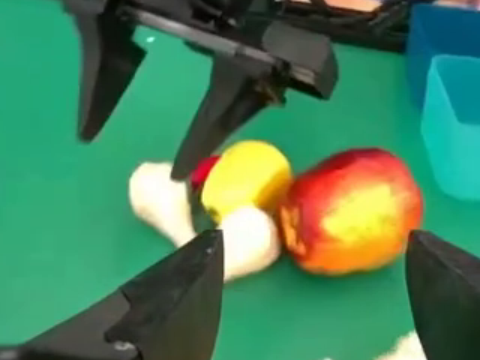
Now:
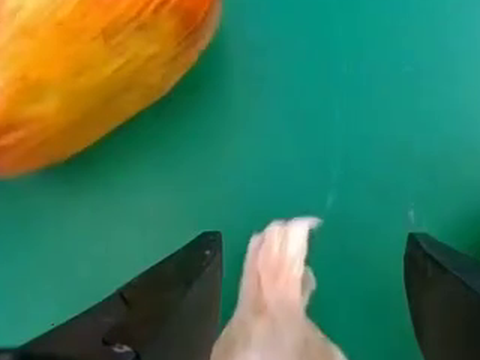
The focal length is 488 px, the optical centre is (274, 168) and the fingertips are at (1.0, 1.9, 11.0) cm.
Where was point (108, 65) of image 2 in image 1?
[377, 231]
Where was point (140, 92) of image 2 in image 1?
[376, 252]
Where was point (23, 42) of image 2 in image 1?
[357, 212]
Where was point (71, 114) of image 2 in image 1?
[355, 246]
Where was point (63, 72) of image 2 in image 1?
[363, 227]
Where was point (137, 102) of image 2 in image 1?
[371, 258]
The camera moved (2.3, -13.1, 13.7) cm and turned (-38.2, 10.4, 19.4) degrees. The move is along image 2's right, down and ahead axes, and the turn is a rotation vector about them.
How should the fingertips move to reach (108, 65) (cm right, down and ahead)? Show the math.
Same point in image 1: (377, 231)
Lens distortion: small
With the camera's turn undone = (377, 231) rotated by (38.2, -10.4, -19.4) degrees = (250, -145)
Parallax in y = -145 − 65 = -210 px
Pixels from centre = -145 − 168 = -313 px
Depth = (focal length × move down − pixels from centre × move ahead) / parallax = (488 × (-13.1) − (-313) × 13.7) / (-210) = (-6392.8 − (-4288.1)) / (-210) = -2104.7 / (-210) = 10.0 cm
Right of the camera = (x − centre x) × depth / focal length = (108 − 274) × 10.0 / 488 = -3.4 cm
Down from the camera = (y − centre y) × depth / focal length = (65 − 168) × 10.0 / 488 = -2.1 cm
Offset = (right, down, depth) − fingertips = (-3.4, -2.1, 10.0) − (1.0, 1.9, 11.0) = (-4.4, -4.0, -1.0) cm
Would closing now pinch that exact spot? no
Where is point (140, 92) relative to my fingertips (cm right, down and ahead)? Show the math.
Same point in image 1: (376, 252)
Lens distortion: small
With the camera's turn undone = (376, 252) rotated by (38.2, -10.4, -19.4) degrees = (255, -118)
Parallax in y = -118 − 92 = -210 px
Pixels from centre = -118 − 168 = -286 px
Depth = (focal length × move down − pixels from centre × move ahead) / parallax = (488 × (-13.1) − (-286) × 13.7) / (-210) = (-6392.8 − (-3918.2)) / (-210) = -2474.6 / (-210) = 11.8 cm
Right of the camera = (x − centre x) × depth / focal length = (140 − 274) × 11.8 / 488 = -3.2 cm
Down from the camera = (y − centre y) × depth / focal length = (92 − 168) × 11.8 / 488 = -1.8 cm
Offset = (right, down, depth) − fingertips = (-3.2, -1.8, 11.8) − (1.0, 1.9, 11.0) = (-4.2, -3.7, 0.8) cm
Would closing now pinch that exact spot? no
